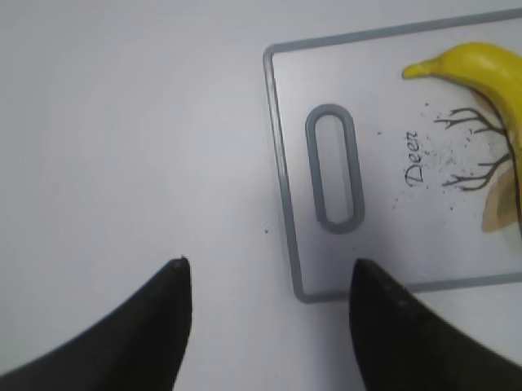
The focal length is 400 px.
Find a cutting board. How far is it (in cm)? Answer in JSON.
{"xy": [369, 156], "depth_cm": 33.7}
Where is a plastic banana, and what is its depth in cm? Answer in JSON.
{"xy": [486, 68], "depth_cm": 30.0}
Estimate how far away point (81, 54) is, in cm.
35.4
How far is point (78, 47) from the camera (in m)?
0.354
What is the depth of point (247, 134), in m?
0.348
